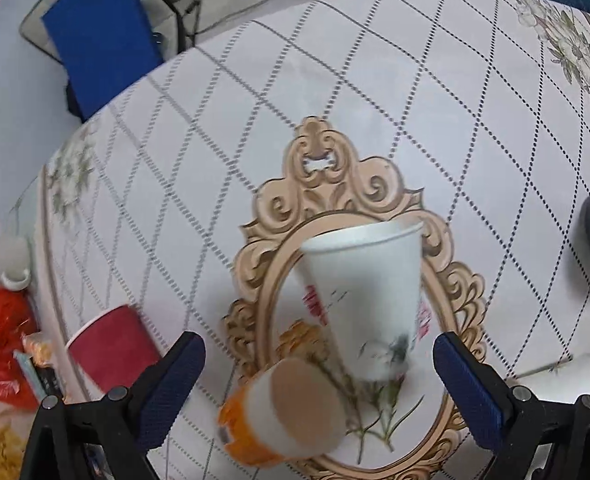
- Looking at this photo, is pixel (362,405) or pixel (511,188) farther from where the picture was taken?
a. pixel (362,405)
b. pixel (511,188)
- a
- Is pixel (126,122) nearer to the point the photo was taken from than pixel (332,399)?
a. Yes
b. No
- b
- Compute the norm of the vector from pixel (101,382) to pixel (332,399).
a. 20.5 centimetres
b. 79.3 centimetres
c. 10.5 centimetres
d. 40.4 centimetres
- a
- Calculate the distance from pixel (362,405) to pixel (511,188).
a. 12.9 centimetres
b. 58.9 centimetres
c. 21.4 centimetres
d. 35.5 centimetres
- c
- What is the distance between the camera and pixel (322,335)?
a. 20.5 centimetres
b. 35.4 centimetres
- a
